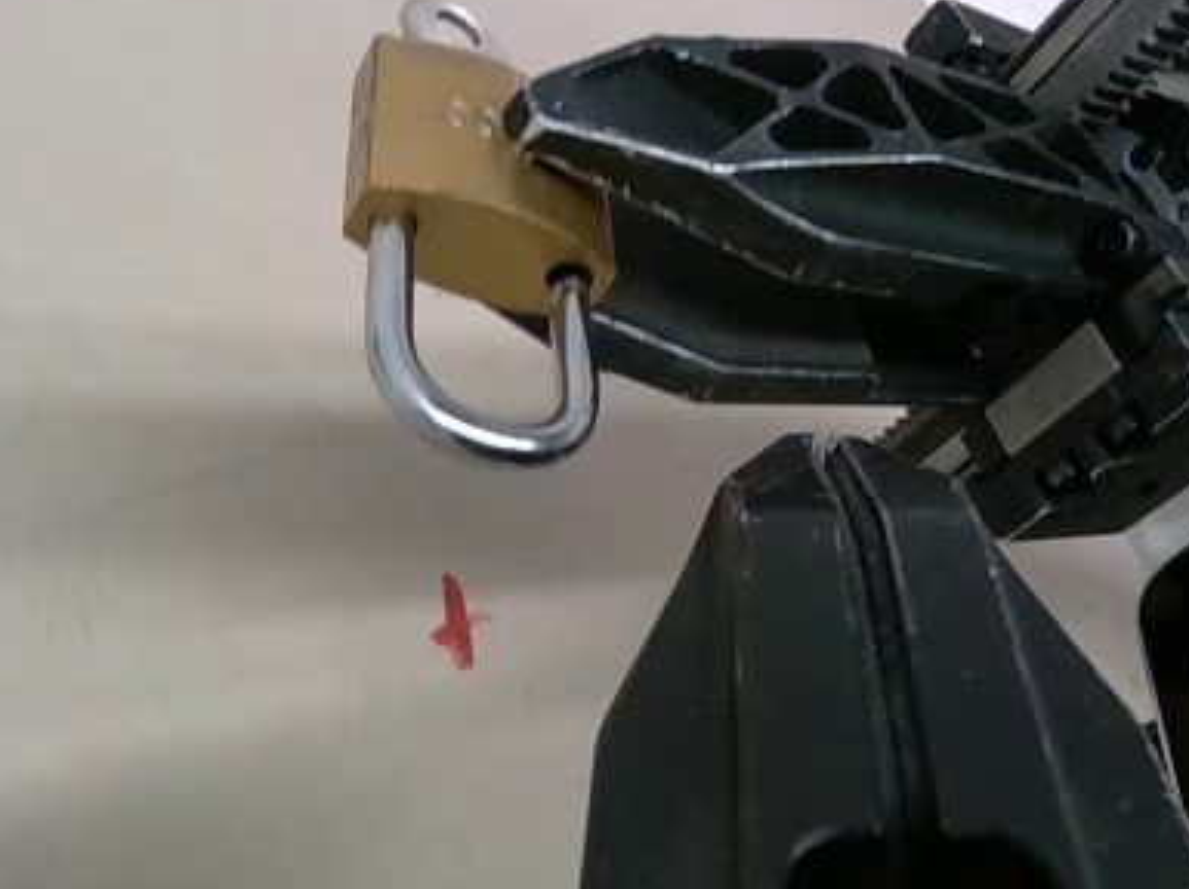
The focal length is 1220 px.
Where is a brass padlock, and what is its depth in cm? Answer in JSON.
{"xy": [449, 205], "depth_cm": 10.1}
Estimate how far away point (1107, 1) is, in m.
0.14
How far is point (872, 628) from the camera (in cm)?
6.9
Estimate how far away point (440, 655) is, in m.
0.18
